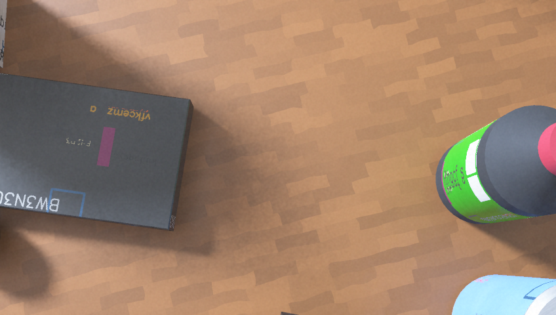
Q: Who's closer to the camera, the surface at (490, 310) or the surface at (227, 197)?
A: The surface at (490, 310).
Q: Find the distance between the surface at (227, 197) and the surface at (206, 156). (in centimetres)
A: 3.4 cm.
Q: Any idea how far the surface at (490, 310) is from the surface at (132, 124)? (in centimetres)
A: 26.1 cm.
